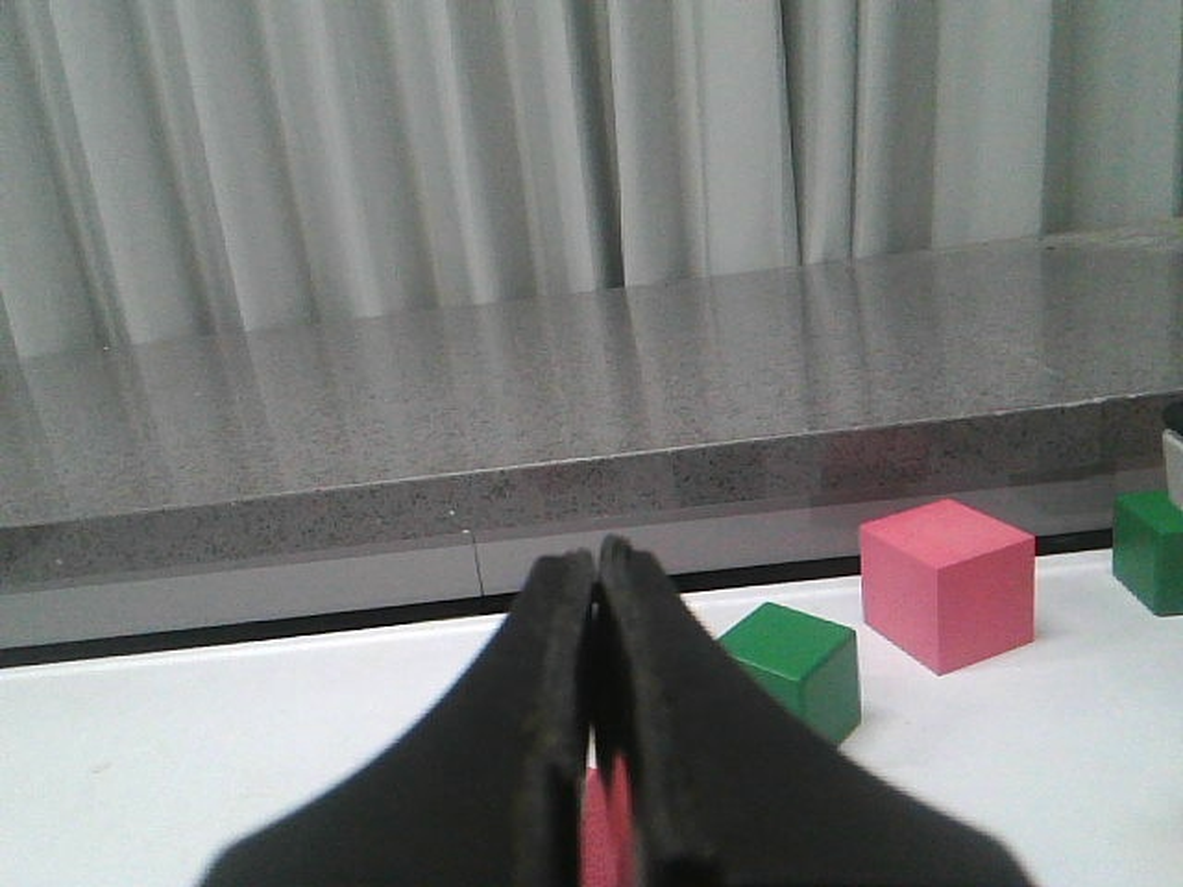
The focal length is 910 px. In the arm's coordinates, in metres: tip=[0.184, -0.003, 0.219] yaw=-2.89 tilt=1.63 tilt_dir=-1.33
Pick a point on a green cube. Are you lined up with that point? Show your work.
Green cube: pixel (799, 655)
Going straight down, the gripper lands: below the image
Offset right in the image ≈ 0.086 m
Offset up in the image ≈ 0.249 m
Image right, in the arm's axes = (cos(yaw), sin(yaw)) = (cos(-2.89), sin(-2.89)) = (-0.969, -0.249)
Image up, in the arm's axes = (-sin(yaw), cos(yaw)) = (0.249, -0.969)
Move = offset right × image right + offset up × image up = 0.086 × (-0.969, -0.249) + 0.249 × (0.249, -0.969) = (-0.021, -0.263) m
Goal = tip + move = (0.184, -0.003) + (-0.021, -0.263) = (0.163, -0.266) m
Length of the move = √((-0.021)² + (-0.263)²) = 0.264 m
Lined up (within 0.02 m)? 0.264 ≥ 0.02, so no
